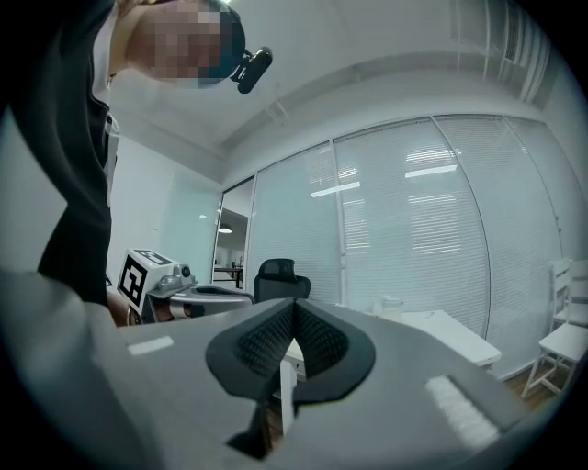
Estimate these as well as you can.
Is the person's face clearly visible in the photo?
No, it's pixelated.

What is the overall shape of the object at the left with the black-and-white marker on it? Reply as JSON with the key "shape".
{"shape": "cube"}

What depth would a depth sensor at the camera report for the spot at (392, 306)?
Roughly 0.46m

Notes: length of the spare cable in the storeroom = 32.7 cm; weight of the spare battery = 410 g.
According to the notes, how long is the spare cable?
32.7 cm

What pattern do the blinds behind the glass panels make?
Thin horizontal lines

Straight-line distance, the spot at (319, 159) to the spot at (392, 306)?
Roughly 1.40m

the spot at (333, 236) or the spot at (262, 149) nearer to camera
The spot at (333, 236)

